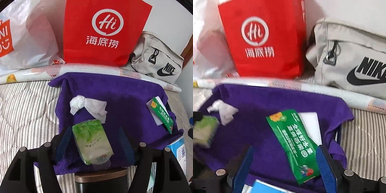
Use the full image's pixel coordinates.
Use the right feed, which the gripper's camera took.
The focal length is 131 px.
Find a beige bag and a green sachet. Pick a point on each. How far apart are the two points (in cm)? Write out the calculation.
Beige bag: pixel (367, 60), depth: about 23.5 cm
Green sachet: pixel (292, 145), depth: about 19.5 cm
Gap in the image plane: about 24.2 cm
Depth gap = 23.5 - 19.5 = 4.0 cm
Total distance = sqrt(gap in the image plane^2 + depth gap^2) = sqrt(24.2^2 + 4.0^2) = 24.5 cm
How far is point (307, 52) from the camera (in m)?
0.33
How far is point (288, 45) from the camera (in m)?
0.30
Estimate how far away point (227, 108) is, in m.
0.31
